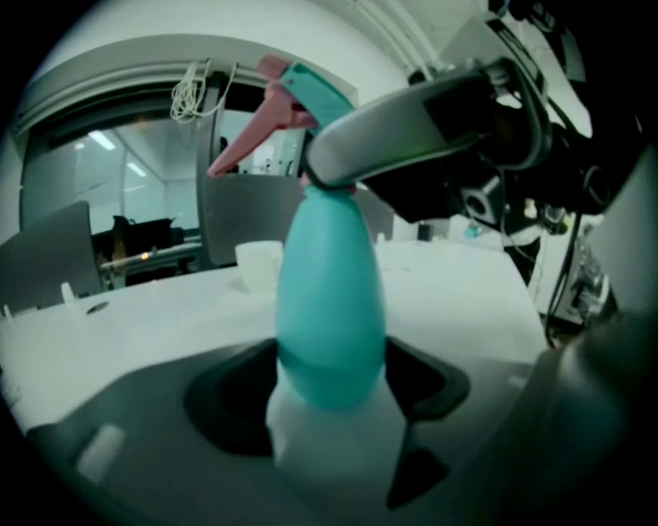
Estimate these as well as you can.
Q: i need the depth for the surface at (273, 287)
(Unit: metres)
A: 0.255
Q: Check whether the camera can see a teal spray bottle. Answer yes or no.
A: Yes.
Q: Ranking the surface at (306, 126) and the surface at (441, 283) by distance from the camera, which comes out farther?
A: surface at (441, 283)
